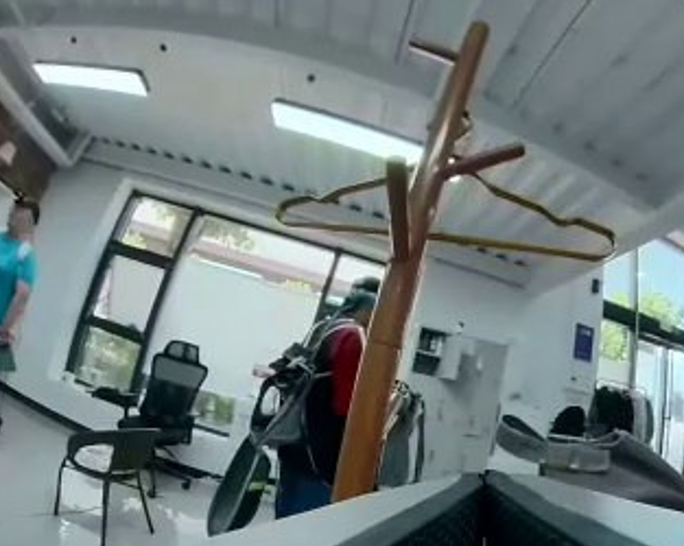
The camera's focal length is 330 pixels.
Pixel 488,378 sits 2638 mm from the camera.
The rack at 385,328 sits 284 mm from the camera.
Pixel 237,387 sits 3409 mm from the camera.
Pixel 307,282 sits 3715 mm from the camera.
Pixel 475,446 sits 2447 mm from the camera.
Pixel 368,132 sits 1882 mm from the camera.
